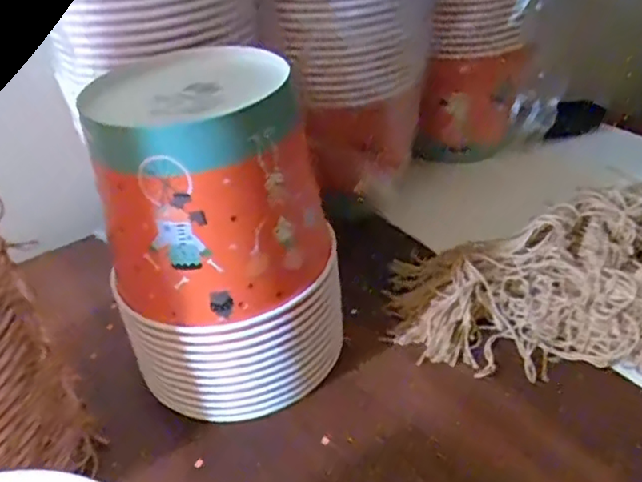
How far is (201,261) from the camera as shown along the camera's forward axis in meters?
0.36

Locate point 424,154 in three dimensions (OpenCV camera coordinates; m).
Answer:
(0.123, -0.102, 0.726)

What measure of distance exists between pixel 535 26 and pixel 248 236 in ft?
1.32

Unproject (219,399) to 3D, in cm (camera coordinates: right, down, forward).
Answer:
(-7.2, 11.3, 43.5)

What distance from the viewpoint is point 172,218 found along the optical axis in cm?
35.1

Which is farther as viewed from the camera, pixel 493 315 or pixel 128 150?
pixel 493 315

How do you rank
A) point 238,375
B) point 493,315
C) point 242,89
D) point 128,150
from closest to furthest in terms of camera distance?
point 128,150
point 242,89
point 238,375
point 493,315

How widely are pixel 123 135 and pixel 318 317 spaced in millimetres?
190

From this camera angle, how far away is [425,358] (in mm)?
473

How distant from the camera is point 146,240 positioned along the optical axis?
1.200 ft

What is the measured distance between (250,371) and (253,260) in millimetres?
95

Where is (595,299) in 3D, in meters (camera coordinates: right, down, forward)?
(0.207, 0.044, 0.459)

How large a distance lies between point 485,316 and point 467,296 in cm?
2.5

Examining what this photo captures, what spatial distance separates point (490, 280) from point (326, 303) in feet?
0.50

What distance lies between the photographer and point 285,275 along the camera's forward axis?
1.280 feet

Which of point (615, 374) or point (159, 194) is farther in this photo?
point (615, 374)

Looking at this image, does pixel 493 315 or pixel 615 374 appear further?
pixel 493 315

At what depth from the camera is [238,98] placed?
0.36 metres

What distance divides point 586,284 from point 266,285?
251 mm

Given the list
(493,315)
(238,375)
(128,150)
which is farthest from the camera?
(493,315)

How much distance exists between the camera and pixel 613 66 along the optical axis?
1.936ft

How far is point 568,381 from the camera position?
1.469ft

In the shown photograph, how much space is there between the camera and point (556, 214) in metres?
0.53
